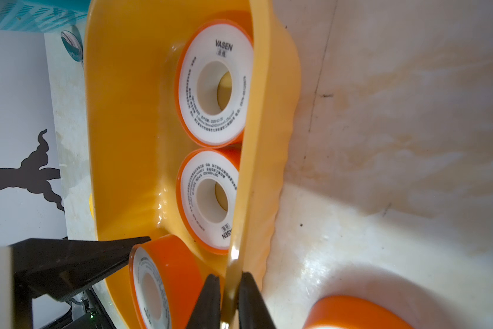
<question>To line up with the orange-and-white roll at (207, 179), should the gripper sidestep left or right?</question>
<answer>Left.</answer>
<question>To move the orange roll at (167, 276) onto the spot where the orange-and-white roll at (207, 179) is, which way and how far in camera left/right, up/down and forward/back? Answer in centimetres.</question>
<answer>Right by 2 centimeters / up by 5 centimeters / forward by 3 centimeters.</answer>
